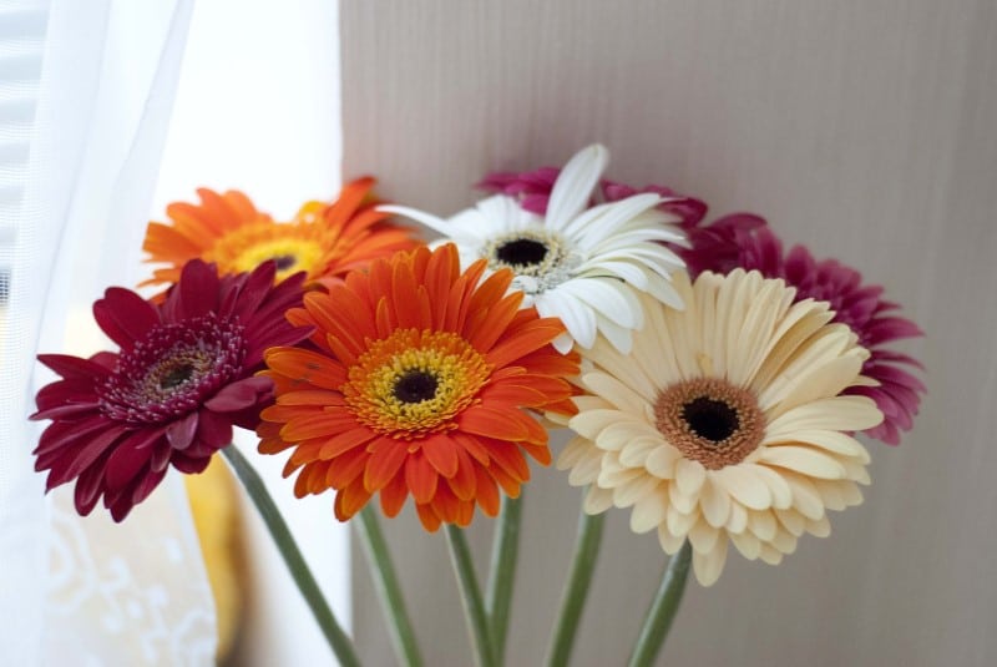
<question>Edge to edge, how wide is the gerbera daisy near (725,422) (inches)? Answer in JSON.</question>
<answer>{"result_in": 4.0}</answer>
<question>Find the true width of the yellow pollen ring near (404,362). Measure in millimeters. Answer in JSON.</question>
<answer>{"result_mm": 46}</answer>
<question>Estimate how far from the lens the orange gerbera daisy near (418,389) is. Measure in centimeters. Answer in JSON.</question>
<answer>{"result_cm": 44.5}</answer>
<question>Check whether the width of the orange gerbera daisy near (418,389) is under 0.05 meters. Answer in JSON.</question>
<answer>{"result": false}</answer>
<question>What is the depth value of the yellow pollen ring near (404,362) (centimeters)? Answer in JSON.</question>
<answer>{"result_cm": 45.3}</answer>
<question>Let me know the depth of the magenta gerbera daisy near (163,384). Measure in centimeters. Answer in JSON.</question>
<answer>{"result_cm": 45.4}</answer>
